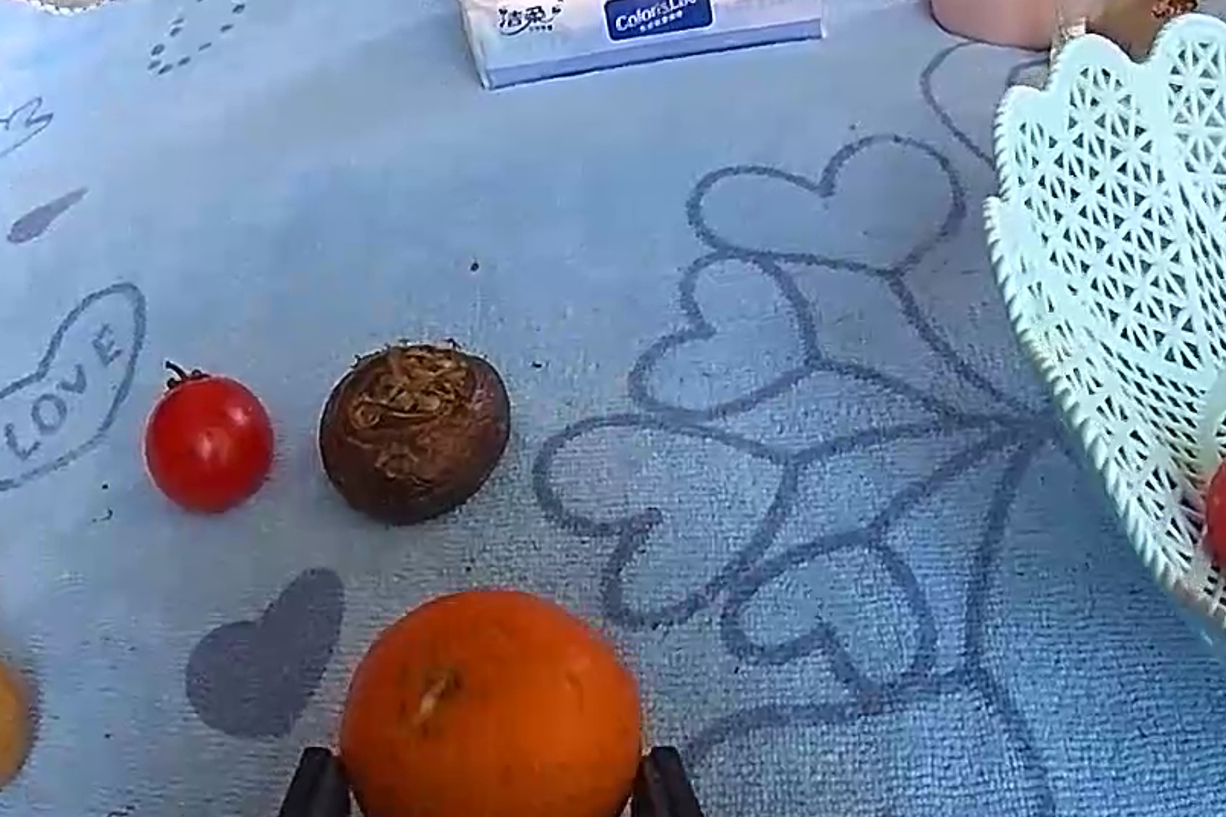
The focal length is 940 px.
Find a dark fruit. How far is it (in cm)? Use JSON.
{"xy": [412, 433], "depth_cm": 17.8}
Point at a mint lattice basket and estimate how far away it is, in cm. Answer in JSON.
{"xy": [1225, 233], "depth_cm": 16.0}
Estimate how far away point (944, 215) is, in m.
0.21
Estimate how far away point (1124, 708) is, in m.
0.12
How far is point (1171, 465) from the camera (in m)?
0.14
